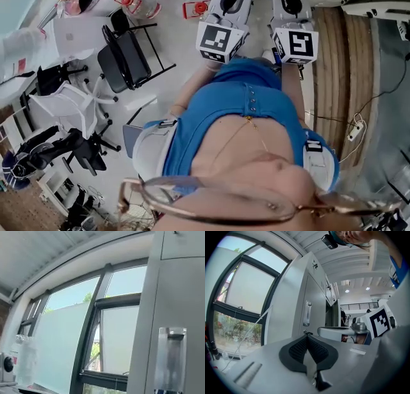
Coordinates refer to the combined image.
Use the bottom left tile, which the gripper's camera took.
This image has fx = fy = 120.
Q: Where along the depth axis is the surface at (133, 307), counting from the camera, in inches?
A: About 51.8 in.
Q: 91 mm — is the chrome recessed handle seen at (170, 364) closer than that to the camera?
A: No.
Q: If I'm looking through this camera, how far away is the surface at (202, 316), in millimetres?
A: About 136 mm.
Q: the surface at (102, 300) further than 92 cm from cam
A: Yes.
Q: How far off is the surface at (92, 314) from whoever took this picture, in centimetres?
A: About 151.0 cm.
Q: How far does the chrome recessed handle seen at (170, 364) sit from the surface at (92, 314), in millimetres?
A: About 1396 mm.
